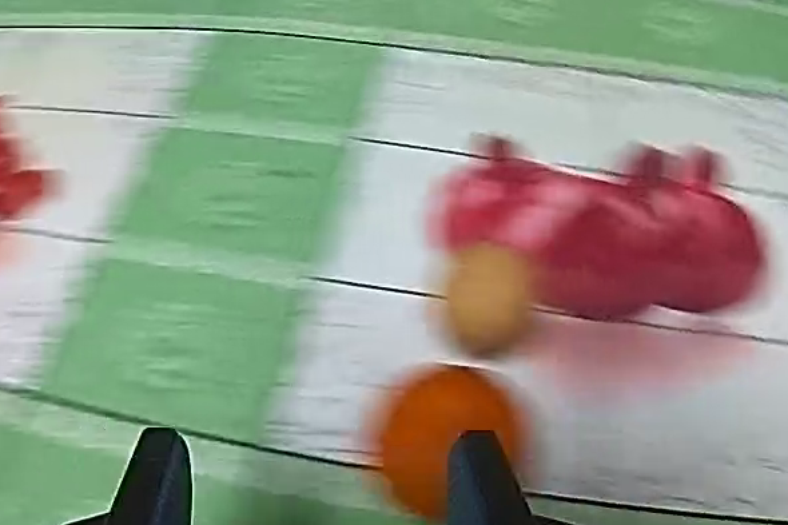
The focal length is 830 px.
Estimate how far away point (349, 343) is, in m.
0.188
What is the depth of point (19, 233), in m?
0.222
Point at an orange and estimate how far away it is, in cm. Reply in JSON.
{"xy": [428, 409], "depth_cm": 15.0}
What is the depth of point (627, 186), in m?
0.212
